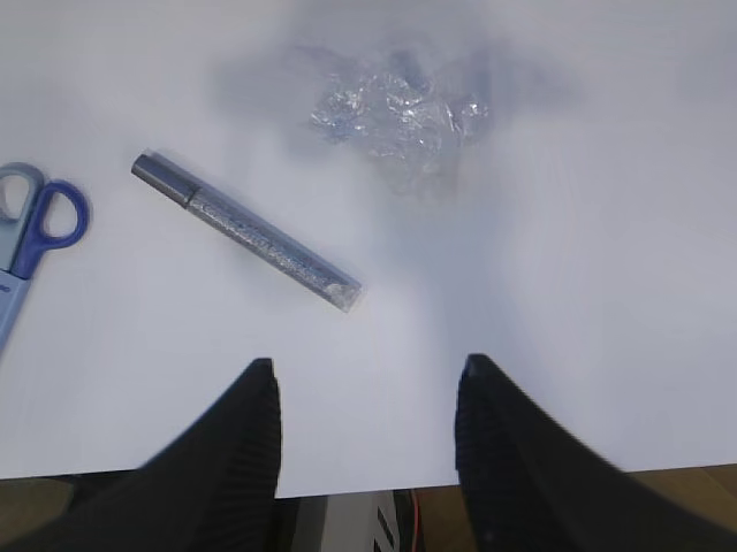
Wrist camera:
### Moving the blue scissors @ 24,238 away from the photo's centre by pushing: which side is the pusher on, right or left?
right

### If a tape measure were stretched from the silver pen @ 211,206 to the blue scissors @ 24,238, which way would it unroll in the image, right or left?
left

